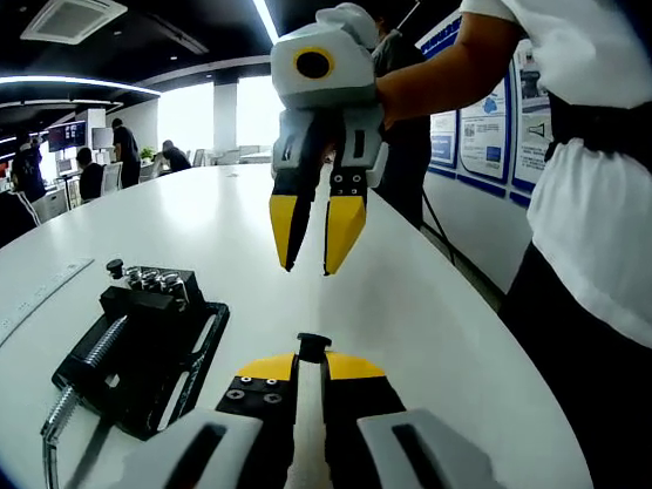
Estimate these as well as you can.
(1) depth of the point at <419, 337>
Options: 17 inches | 8 inches
Solution: 8 inches
(2) is the point at <274, 102> nearer to camera compared to the point at <190, 348>
Options: Yes | No
Solution: No
(3) is the point at <352, 373> nearer to camera compared to the point at <511, 219>
Options: No | Yes
Solution: Yes
(4) Need to know how much deeper the point at <178, 92> is than the point at <210, 276>.
Options: 301 inches | 634 inches | 68 inches | 142 inches
Solution: 142 inches
(5) Measure how far the point at <352, 373> and the point at <178, 92> are from each other.
Options: 57 inches | 237 inches | 116 inches
Solution: 237 inches
(6) So how far is the point at <190, 348> from the point at <419, 337>?
Options: 8 inches | 2 inches | 4 inches
Solution: 8 inches
